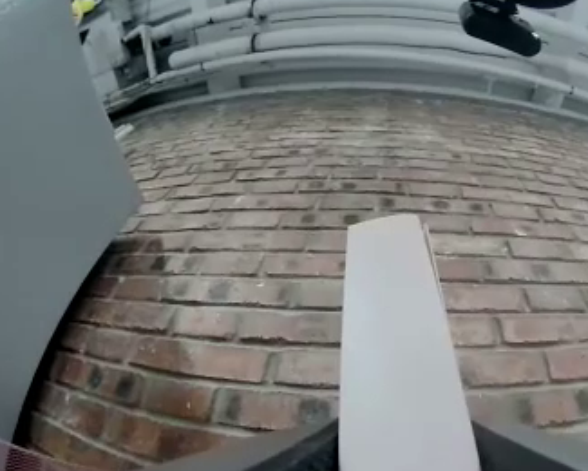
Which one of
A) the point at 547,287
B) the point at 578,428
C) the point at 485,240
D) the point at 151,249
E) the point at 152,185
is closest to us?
the point at 578,428

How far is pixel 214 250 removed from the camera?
543 mm

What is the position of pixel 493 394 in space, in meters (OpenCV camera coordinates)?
(0.226, 0.189, 0.228)

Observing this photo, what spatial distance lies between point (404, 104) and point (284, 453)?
1.218 metres

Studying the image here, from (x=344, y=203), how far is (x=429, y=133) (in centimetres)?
46.6

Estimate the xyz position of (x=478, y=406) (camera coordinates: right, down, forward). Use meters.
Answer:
(0.201, 0.199, 0.224)

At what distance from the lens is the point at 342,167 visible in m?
0.682

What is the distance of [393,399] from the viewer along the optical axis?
8.3 cm

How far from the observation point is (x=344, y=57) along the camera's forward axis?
116.1 centimetres

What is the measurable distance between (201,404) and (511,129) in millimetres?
1182

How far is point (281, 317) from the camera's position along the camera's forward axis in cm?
39.3

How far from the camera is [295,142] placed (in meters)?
0.848

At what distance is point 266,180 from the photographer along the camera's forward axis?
0.698 metres

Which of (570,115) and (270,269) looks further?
(570,115)

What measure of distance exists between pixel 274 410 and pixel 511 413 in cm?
28.9

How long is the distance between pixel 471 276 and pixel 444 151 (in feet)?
1.523

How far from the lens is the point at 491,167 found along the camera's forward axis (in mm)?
593

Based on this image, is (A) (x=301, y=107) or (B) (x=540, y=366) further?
(A) (x=301, y=107)

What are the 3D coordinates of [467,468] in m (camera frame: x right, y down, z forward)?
(0.051, 0.077, 0.057)

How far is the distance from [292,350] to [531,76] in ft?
4.934

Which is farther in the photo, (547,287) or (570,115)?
(570,115)

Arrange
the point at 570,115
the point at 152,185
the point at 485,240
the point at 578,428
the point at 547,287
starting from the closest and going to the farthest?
the point at 578,428 < the point at 547,287 < the point at 485,240 < the point at 152,185 < the point at 570,115

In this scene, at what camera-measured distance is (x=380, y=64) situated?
4.083 ft
